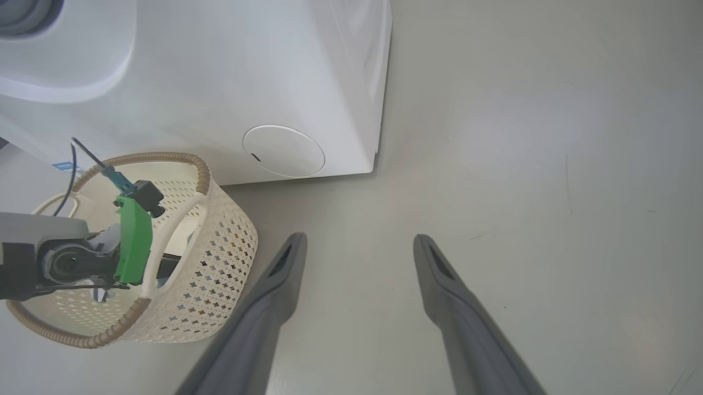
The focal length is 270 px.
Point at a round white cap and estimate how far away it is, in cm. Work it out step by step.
Position in the image: (283, 151)
Opposite edges: (244, 136), (323, 166)
Size in pixels = √((323 - 244)² + (166 - 136)²) = 85 px
Real size ≈ 11.2 cm
Depth = focal length · real size / size in pixels = 270 · 11.2 / 85 = 35.6 cm
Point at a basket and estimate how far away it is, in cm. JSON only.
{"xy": [219, 247], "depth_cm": 31.6}
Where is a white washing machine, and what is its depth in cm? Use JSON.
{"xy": [219, 83], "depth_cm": 27.2}
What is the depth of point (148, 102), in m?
0.308
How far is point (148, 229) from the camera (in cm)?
28.0
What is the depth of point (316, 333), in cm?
32.0
